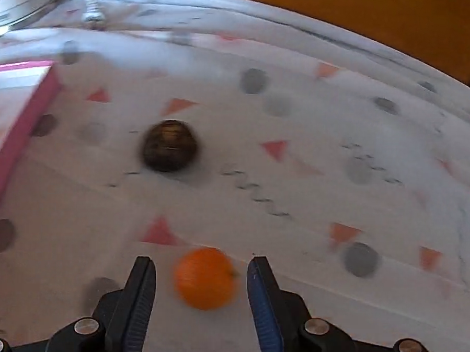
Operator: Any idea how wide the orange @ (206, 278) is?
Robot: A grasp on the orange @ (206, 278) requires a jaw opening of about 1.4 inches.
Operator: Guess how far the orange @ (206, 278) is from the lens.
Robot: The orange @ (206, 278) sits 7.0 inches from the camera.
